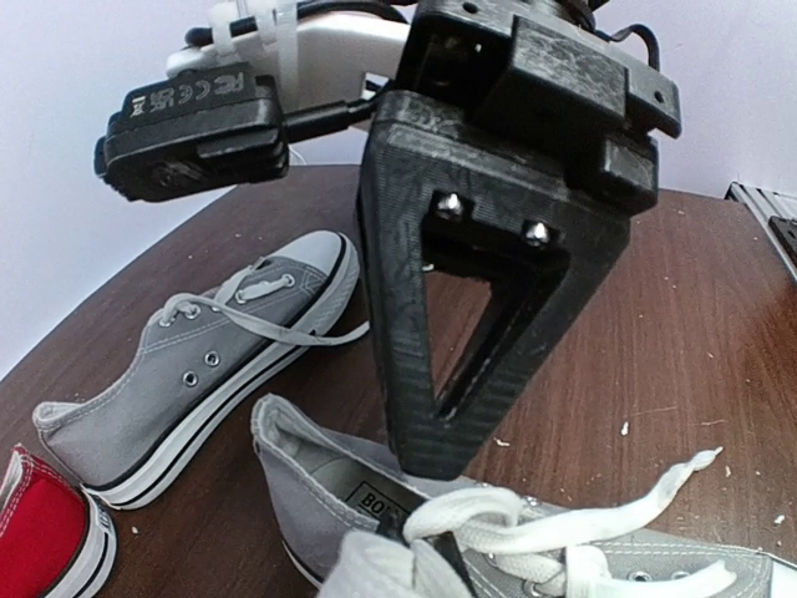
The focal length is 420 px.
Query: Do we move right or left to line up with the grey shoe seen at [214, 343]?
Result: Left
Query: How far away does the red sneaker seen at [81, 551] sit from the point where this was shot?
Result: 136 millimeters
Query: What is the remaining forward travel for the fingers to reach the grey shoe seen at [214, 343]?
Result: 127 millimeters
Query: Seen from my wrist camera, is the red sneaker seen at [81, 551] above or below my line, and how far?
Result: Down 75 millimeters
